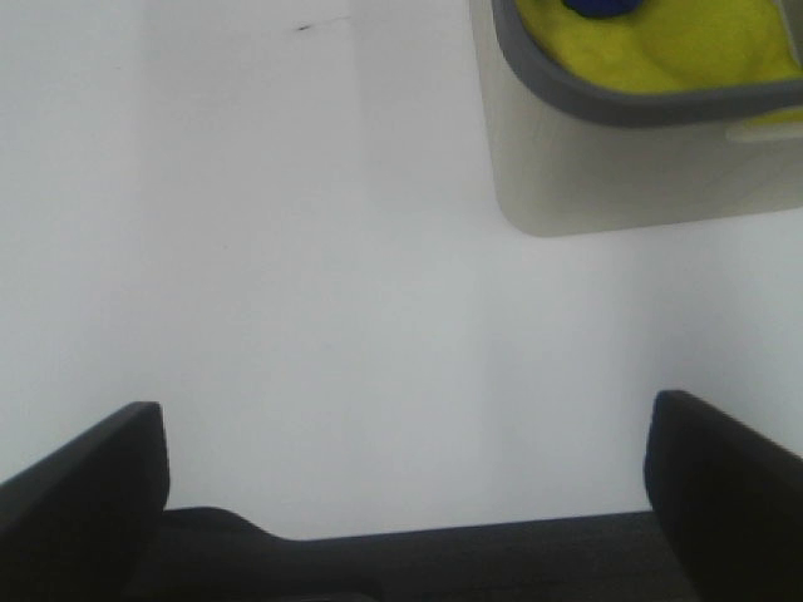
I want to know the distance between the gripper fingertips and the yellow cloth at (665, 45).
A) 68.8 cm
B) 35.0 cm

B

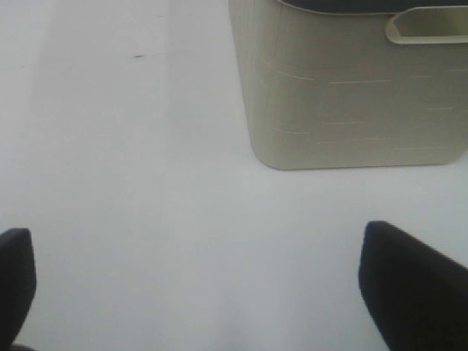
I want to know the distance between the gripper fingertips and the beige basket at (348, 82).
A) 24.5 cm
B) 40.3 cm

A

